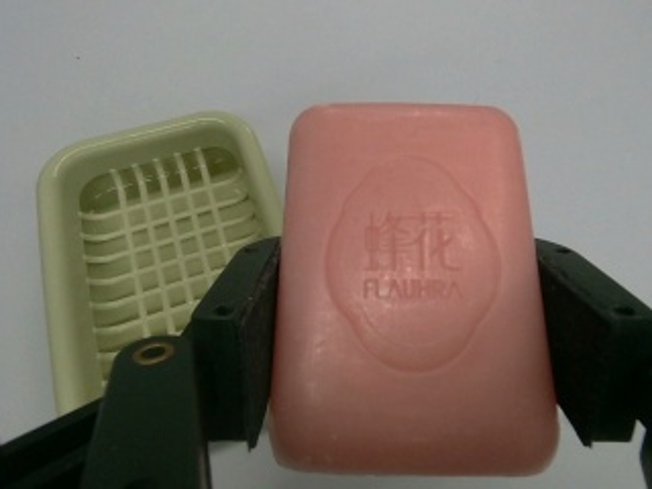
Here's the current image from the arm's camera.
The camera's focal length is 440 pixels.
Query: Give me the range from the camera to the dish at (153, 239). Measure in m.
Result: About 0.179 meters.
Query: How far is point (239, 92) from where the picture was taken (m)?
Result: Depth: 0.232 meters.
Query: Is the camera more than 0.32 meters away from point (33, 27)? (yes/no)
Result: no
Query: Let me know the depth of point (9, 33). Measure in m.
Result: About 0.247 meters.
